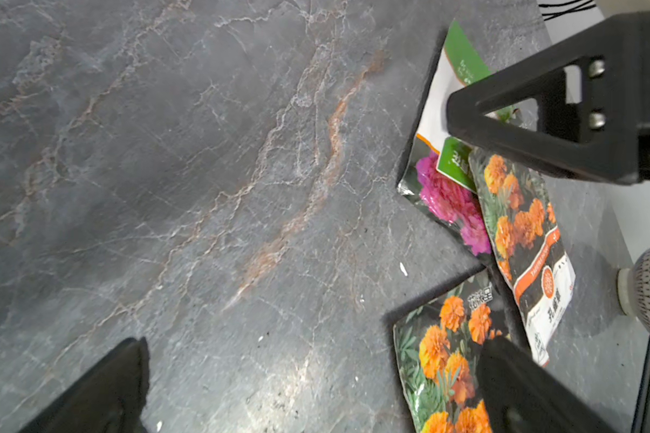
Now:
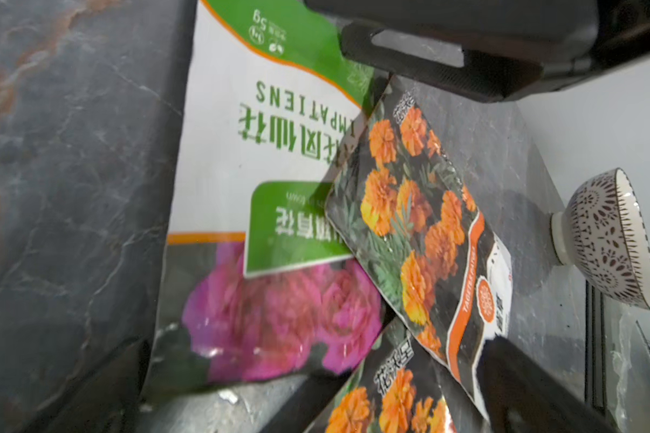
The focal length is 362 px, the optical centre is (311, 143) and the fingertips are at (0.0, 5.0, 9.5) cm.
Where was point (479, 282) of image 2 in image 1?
[546, 268]
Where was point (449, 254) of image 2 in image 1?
[529, 235]
